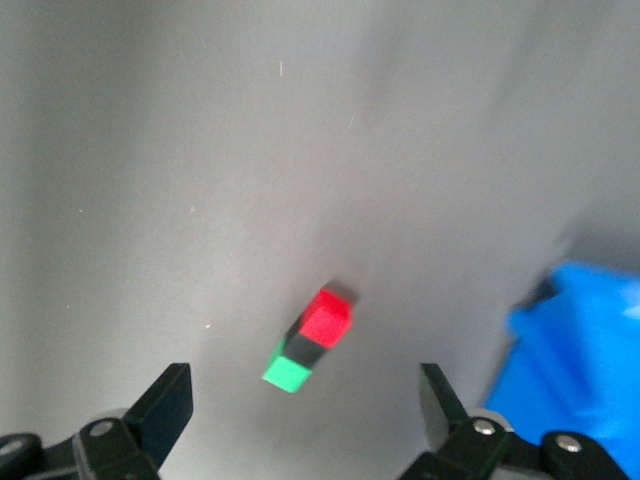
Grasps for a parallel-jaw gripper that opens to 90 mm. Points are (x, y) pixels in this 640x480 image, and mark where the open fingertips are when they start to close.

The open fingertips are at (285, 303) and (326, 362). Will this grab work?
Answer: Yes

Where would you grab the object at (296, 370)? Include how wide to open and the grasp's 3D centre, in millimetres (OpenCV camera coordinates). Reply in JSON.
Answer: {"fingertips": [[280, 313], [335, 349]], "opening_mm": 66, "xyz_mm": [-14, 86, 370]}

